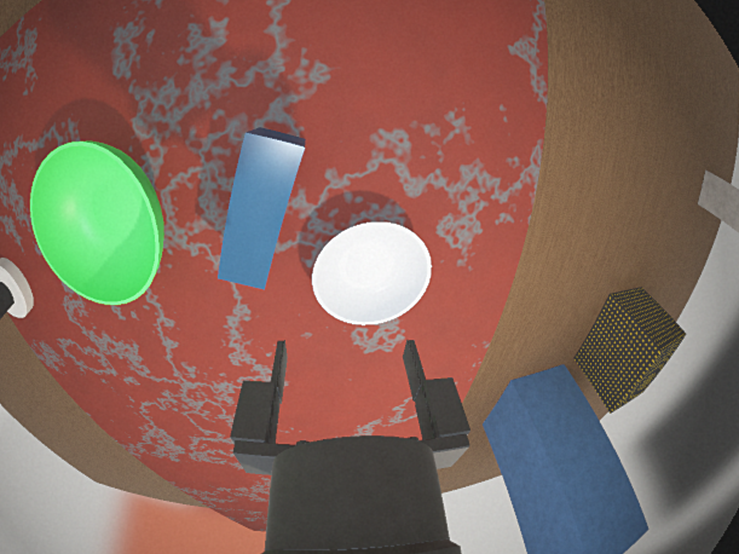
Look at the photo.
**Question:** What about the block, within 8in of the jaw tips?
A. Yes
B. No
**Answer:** A

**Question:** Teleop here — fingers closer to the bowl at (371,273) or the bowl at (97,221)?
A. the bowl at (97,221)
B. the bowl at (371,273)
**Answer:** B

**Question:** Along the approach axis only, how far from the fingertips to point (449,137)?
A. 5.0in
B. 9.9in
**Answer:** A

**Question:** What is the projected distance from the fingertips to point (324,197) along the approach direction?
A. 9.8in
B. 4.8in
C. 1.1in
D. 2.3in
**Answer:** B

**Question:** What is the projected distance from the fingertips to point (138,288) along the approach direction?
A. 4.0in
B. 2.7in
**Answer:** B

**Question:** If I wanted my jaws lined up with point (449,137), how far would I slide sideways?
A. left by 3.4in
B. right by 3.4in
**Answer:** B

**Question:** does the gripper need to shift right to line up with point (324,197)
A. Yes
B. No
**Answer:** B

